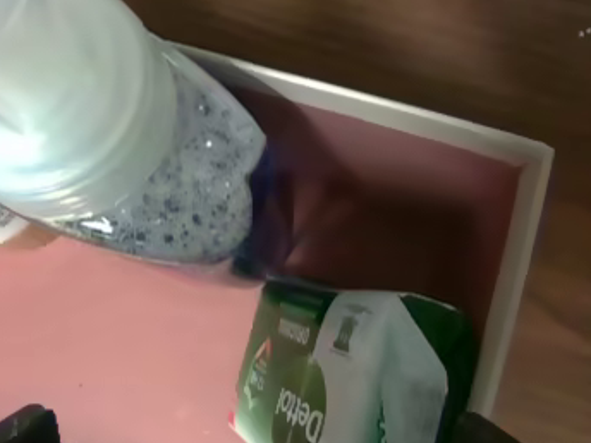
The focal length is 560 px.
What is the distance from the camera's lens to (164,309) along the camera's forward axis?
210 millimetres

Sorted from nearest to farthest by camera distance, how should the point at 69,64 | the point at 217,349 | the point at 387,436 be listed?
1. the point at 69,64
2. the point at 387,436
3. the point at 217,349

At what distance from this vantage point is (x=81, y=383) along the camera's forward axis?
0.672ft

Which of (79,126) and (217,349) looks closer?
(79,126)

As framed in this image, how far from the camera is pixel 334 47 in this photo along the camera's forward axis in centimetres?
22.7

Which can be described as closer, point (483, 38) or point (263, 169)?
point (263, 169)

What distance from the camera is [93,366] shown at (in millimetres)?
206

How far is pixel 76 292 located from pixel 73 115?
0.141 meters

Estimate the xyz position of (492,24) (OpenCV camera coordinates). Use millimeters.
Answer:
(76, -76, 227)

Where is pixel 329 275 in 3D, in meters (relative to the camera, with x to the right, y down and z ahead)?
(0.012, 0.021, 0.212)

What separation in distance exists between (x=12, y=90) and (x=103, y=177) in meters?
0.022

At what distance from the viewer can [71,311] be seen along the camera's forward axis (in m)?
0.210

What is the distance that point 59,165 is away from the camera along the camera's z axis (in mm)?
90

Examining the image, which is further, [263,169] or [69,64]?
[263,169]

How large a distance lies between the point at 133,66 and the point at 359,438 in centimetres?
8.6

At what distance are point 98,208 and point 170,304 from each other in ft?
0.373

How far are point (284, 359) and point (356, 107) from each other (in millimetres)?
72

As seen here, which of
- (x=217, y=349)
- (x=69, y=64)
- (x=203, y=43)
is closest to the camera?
(x=69, y=64)

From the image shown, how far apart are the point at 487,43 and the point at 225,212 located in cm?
15.6

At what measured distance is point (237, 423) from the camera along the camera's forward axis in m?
0.184

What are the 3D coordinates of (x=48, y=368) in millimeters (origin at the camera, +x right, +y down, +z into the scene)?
(-96, 57, 206)

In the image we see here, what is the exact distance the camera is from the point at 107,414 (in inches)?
7.99

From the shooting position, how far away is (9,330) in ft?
0.684
